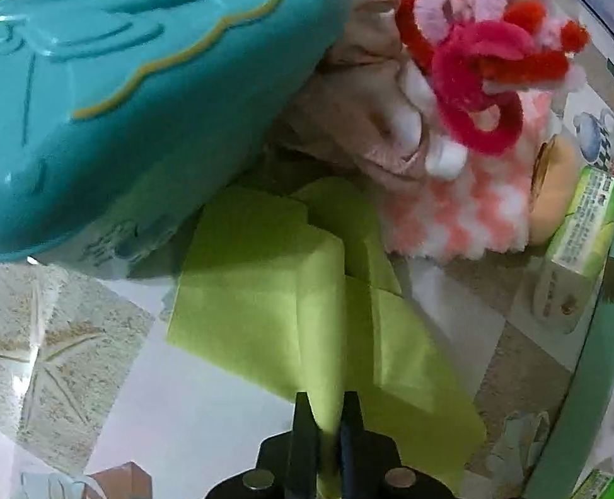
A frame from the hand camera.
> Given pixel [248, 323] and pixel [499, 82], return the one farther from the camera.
Pixel [248, 323]
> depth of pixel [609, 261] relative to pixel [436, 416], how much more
5.3 centimetres
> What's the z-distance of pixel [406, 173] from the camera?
9.5 centimetres
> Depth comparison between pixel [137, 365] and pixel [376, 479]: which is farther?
Pixel [137, 365]
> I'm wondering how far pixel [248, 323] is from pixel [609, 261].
20.5 centimetres
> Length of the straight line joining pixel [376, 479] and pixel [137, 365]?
8.2 centimetres
